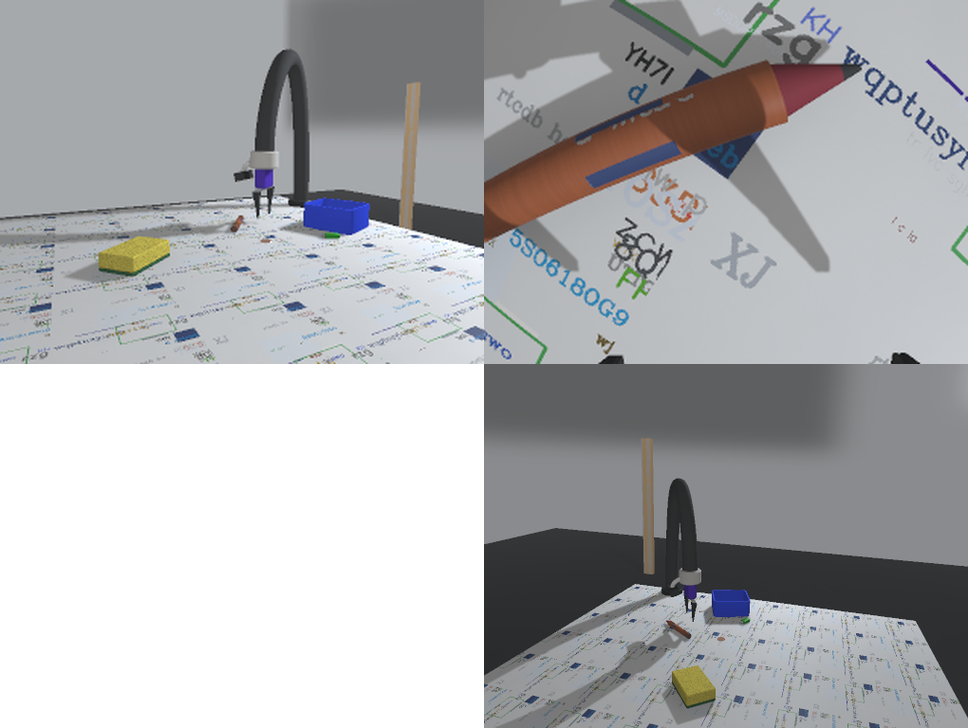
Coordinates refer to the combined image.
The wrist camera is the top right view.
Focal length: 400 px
Prompt: What's the depth of the marker seen at (x=629, y=148) in this frame?
a) 9.9 centimeters
b) 14.1 centimeters
c) 20.2 centimeters
Response: a

Prompt: What's the depth of the surface at (x=893, y=324) in this frame?
a) 11.5 centimeters
b) 7.6 centimeters
Response: a

Prompt: What's the depth of the surface at (x=621, y=298) in this frame?
a) 12.1 centimeters
b) 6.9 centimeters
c) 21.1 centimeters
d) 4.0 centimeters
Response: a

Prompt: What's the depth of the surface at (x=565, y=263) in this frame?
a) 7.2 centimeters
b) 12.1 centimeters
c) 4.2 centimeters
d) 2.5 centimeters
Response: b

Prompt: What's the depth of the surface at (x=691, y=57) in this frame?
a) 6.5 centimeters
b) 11.3 centimeters
c) 19.4 centimeters
d) 33.5 centimeters
Response: b

Prompt: What's the depth of the surface at (x=733, y=182) in this frame?
a) 11.5 centimeters
b) 3.3 centimeters
c) 6.2 centimeters
Response: a

Prompt: i need the depth for the surface at (x=941, y=206)
a) 1.2 centimeters
b) 2.5 centimeters
c) 11.0 centimeters
d) 5.2 centimeters
Response: c

Prompt: Could you tell me how far apart the surface at (x=893, y=324) and the marker seen at (x=629, y=148) really are?
a) 9.6 centimeters
b) 5.3 centimeters
Response: a

